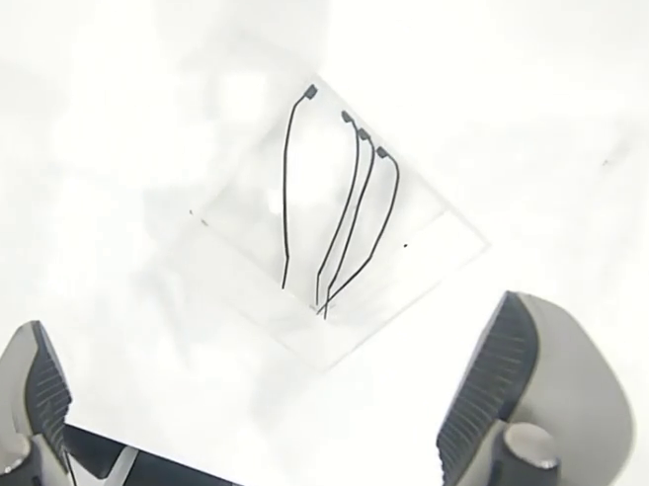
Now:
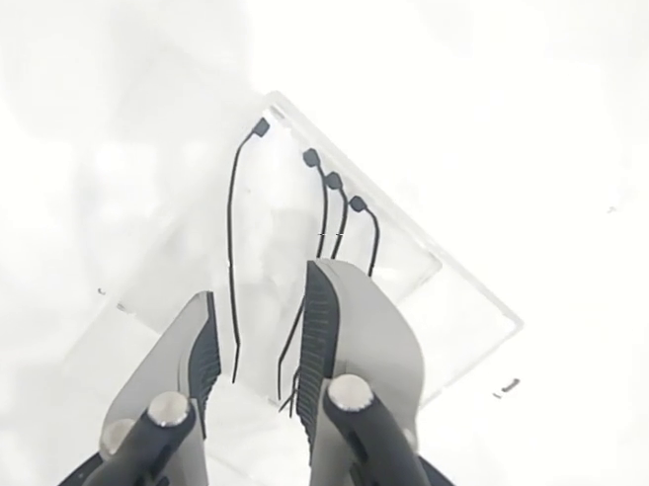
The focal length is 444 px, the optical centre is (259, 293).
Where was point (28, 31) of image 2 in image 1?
[153, 24]
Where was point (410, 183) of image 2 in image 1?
[425, 136]
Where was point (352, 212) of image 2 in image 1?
[377, 158]
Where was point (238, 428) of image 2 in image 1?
[285, 323]
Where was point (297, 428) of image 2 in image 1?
[328, 328]
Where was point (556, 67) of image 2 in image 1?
[552, 41]
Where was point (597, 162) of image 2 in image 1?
[590, 121]
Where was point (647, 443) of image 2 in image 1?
[644, 378]
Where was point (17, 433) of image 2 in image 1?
[128, 313]
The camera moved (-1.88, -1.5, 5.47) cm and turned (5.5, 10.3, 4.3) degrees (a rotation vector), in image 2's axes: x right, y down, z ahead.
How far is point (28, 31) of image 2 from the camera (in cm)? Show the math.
Match in image 1: (153, 24)
Lens distortion: small
Corrected for the turn = (153, 24) rotated by (-5.5, -10.3, -4.3) degrees = (53, 76)
Parallax in y = 76 − 31 = 45 px
Pixels from centre = 76 − 293 = -217 px
Depth = (focal length × move down − pixels from centre × move ahead) / parallax = (444 × (-1.5) − (-217) × 5.47) / 45 = (-666 − (-1186.99)) / 45 = 520.99 / 45 = 11.6 cm
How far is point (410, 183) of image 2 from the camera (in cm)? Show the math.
Match in image 1: (425, 136)
Lens distortion: small
Corrected for the turn = (425, 136) rotated by (-5.5, -10.3, -4.3) degrees = (326, 180)
Parallax in x = 326 − 410 = -84 px
Pixels from centre = 326 − 259 = 67 px
Depth = (focal length × move right − pixels from centre × move ahead) / parallax = (444 × (-1.88) − 67 × 5.47) / (-84) = (-834.72 − 366.49) / (-84) = -1201.21 / (-84) = 14.3 cm
